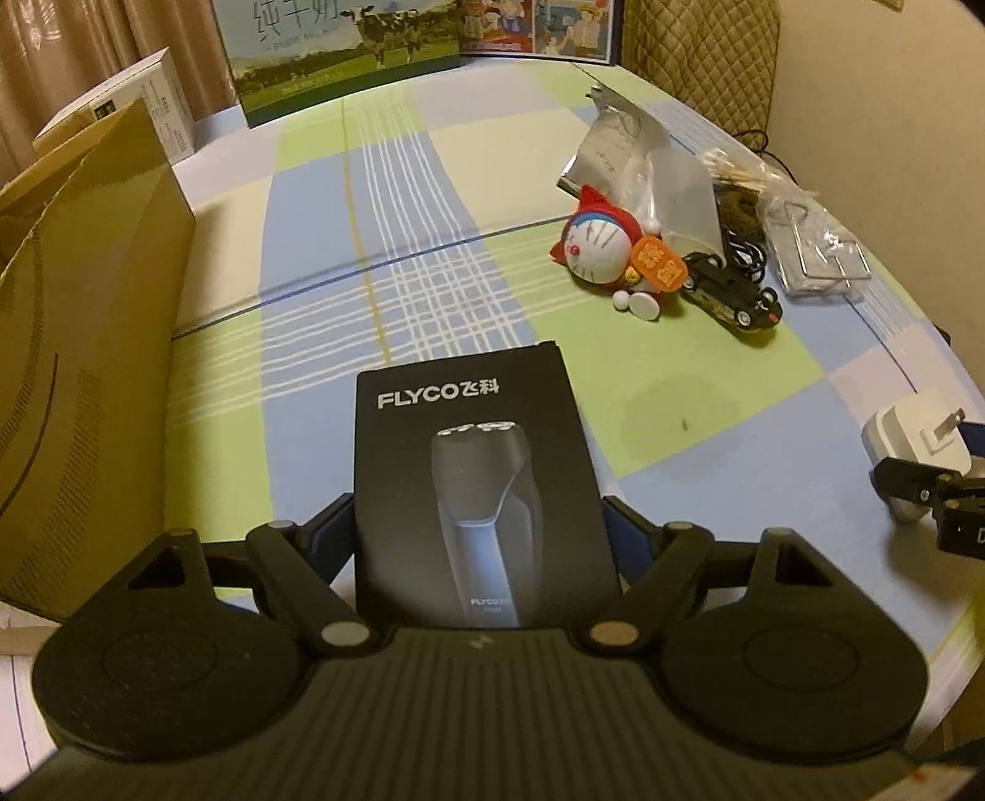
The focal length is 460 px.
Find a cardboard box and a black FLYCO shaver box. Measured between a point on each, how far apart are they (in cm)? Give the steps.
Cardboard box: at (152, 79), depth ~ 30.4 cm
Black FLYCO shaver box: at (480, 527), depth ~ 12.8 cm
Gap across the image ~ 50.6 cm
Depth gap = 30.4 - 12.8 = 17.6 cm
Total distance = sqrt(gap across the image**2 + depth gap**2) = sqrt(50.6**2 + 17.6**2) = 53.6 cm
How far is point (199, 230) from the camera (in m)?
0.311
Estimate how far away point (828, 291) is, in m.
0.235
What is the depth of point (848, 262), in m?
0.224
